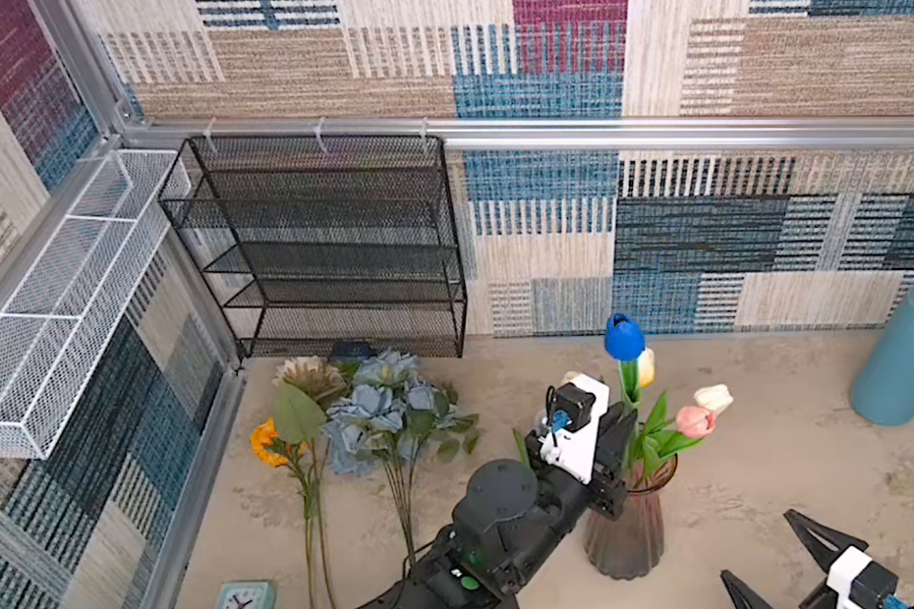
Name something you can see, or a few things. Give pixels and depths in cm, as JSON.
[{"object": "white tulip", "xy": [714, 397], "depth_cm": 83.9}, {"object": "teal cylindrical vase", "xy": [901, 376], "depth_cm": 105.8}, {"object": "blue hydrangea flower bunch", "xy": [386, 412], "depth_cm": 100.5}, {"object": "black wire shelf rack", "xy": [297, 239], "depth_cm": 112.3}]
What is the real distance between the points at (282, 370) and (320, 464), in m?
0.173
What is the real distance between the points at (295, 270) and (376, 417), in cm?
32.6
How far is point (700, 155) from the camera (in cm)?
103.8
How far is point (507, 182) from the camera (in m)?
1.058
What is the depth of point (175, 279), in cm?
111.0
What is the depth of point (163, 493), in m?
1.060
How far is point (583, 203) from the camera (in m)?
1.090
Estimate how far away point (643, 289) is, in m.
1.215
